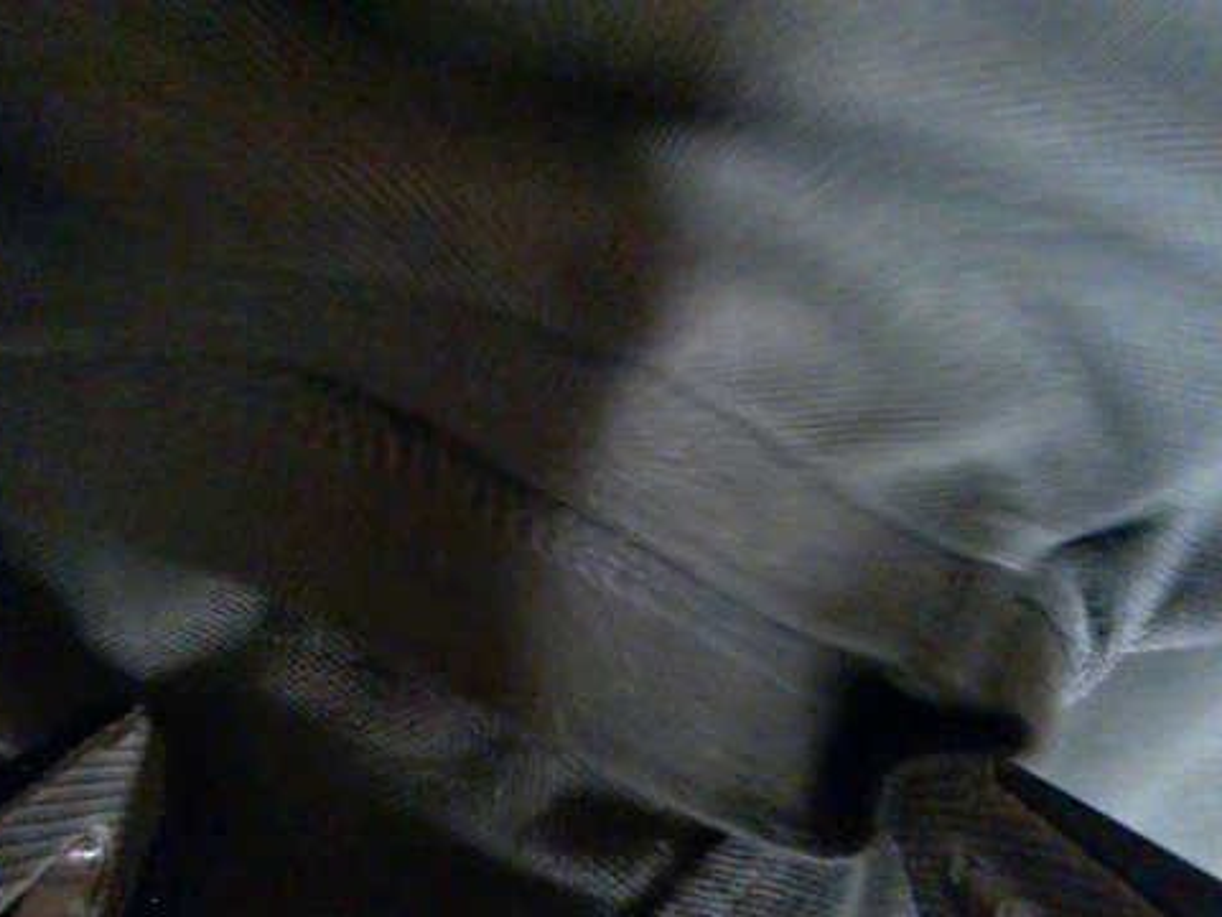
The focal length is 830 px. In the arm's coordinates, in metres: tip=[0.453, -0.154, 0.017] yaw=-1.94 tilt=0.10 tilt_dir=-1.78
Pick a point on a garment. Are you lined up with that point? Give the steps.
Garment: pixel (698, 357)
Spot straight below the gripper: (525, 753)
Error right in the picture ≈ 0.016 m
Error up in the picture ≈ 0.047 m
Picture right, in the arm's axes = (cos(yaw), sin(yaw)) = (cos(-1.94), sin(-1.94)) = (-0.361, -0.933)
Picture up, in the arm's axes = (-sin(yaw), cos(yaw)) = (0.933, -0.361)
Move = error right × picture right + error up × picture up = 0.016 × (-0.361, -0.933) + 0.047 × (0.933, -0.361) = (0.038, -0.032) m
New position = tip + move = (0.453, -0.154) + (0.038, -0.032) = (0.491, -0.186) m
Length of the move = √(0.038² + (-0.032)²) = 0.050 m
Lined up (within 0.02 m)? 0.050 ≥ 0.02, so no
